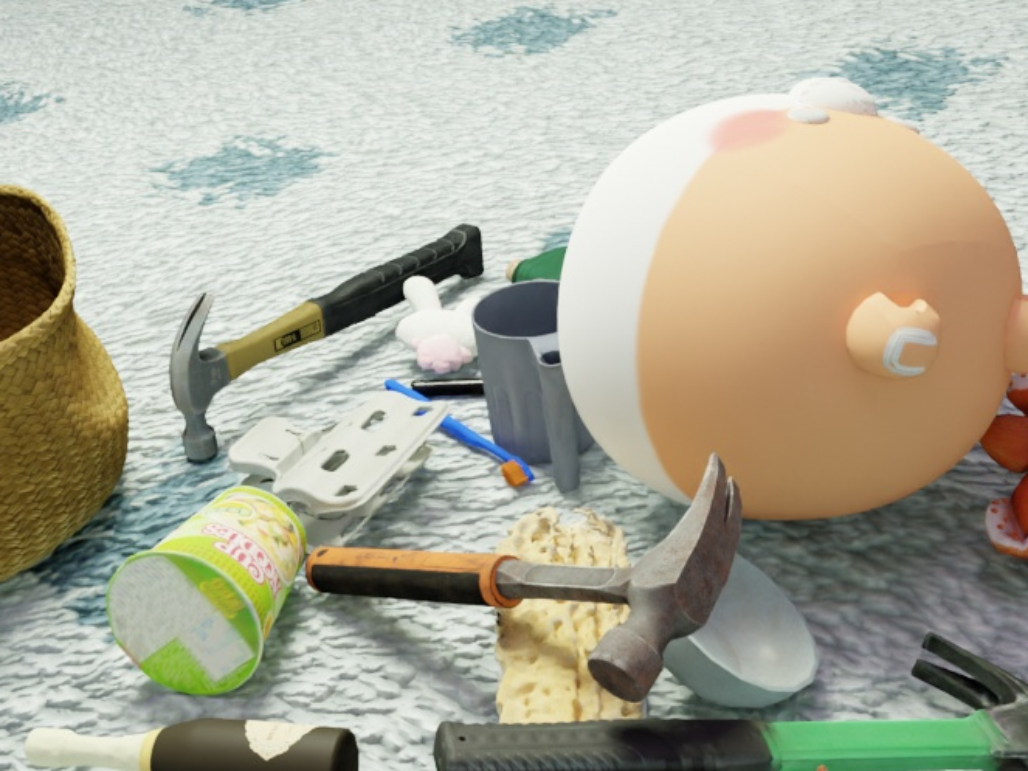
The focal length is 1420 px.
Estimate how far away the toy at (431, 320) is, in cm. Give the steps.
Endpoints: (431, 280), (431, 373)
True span ≈ 7.3 cm
Span in the image = 373 − 280 = 93 px
Distance = focal length × true span / span in the image = 1420 × 7.3 / 93 = 111.5 cm
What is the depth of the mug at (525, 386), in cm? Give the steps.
Endpoints: (518, 282), (563, 491)
True span ≈ 14.7 cm
Span in the image = √((563 − 518)² + (491 − 282)²) = 214 px
Distance = focal length × true span / span in the image = 1420 × 14.7 / 214 = 97.5 cm
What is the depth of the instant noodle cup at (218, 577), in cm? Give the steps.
Endpoints: (126, 653), (303, 528)
True span ≈ 13.1 cm
Span in the image = √((303 − 126)² + (653 − 528)²) = 217 px
Distance = focal length × true span / span in the image = 1420 × 13.1 / 217 = 85.7 cm
